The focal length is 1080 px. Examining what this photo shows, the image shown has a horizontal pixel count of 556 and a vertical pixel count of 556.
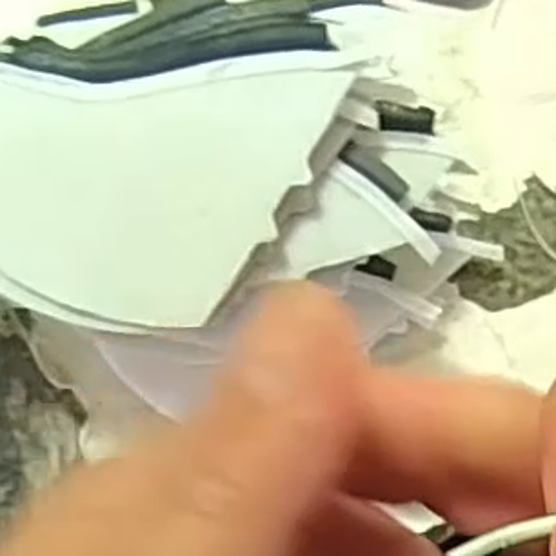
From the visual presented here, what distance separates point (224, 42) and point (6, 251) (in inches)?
2.51

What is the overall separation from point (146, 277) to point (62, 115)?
1.52 inches

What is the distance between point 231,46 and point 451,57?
0.326 ft

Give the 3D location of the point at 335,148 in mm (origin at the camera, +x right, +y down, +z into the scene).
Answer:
(12, -28, 235)

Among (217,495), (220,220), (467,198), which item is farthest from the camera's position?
(467,198)

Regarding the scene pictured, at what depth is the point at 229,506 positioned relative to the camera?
0.451 feet

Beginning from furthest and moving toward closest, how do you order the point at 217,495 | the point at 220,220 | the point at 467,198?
the point at 467,198
the point at 220,220
the point at 217,495

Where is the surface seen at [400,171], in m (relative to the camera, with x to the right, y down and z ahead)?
(0.027, -0.024, 0.242)

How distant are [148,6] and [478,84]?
0.343 feet

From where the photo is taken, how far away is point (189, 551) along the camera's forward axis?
13.7 centimetres

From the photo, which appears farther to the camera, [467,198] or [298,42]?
[467,198]

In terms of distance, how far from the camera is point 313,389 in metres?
0.14

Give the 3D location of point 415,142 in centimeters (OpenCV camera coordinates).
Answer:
(3.1, -3.0, 24.4)

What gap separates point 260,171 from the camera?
0.22 meters

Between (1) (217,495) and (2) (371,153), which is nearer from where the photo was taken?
(1) (217,495)

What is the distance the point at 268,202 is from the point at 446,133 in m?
0.10

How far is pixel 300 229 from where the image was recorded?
0.24 meters

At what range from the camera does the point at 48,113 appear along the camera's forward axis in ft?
0.75

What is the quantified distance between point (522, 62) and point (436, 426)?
6.38 inches

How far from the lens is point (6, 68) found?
0.761 feet

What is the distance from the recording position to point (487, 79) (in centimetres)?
30.6

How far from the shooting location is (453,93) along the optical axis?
30.6cm

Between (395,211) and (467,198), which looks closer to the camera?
(395,211)
